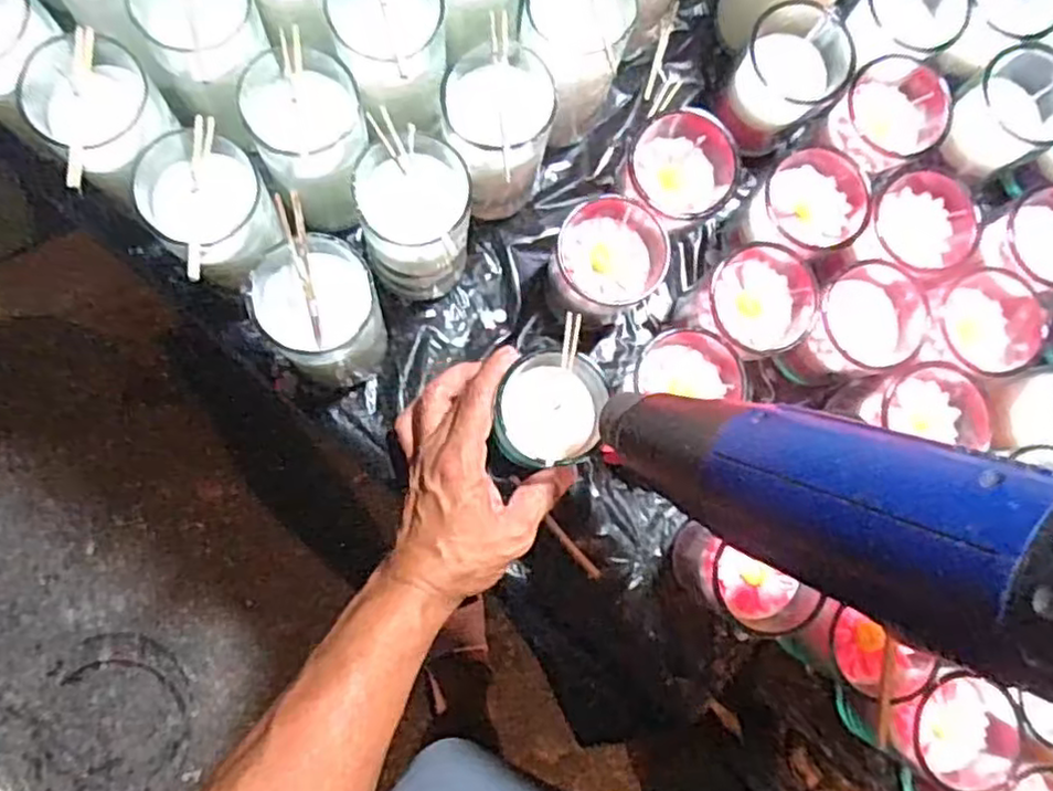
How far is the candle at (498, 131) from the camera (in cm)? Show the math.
Edges: (487, 43), (487, 220)
True span: about 11.5 cm
Apparent span = 220 - 43 = 177 px
Focal length: about 750 px
Distance from the camera = focal length * true span / apparent span = 750 * 11.5 / 177 = 48.7 cm
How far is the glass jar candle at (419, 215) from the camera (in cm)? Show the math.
Edges: (410, 123), (410, 301)
True span: about 11.4 cm
Apparent span = 301 - 123 = 178 px
Distance from the camera = focal length * true span / apparent span = 750 * 11.4 / 178 = 48.0 cm
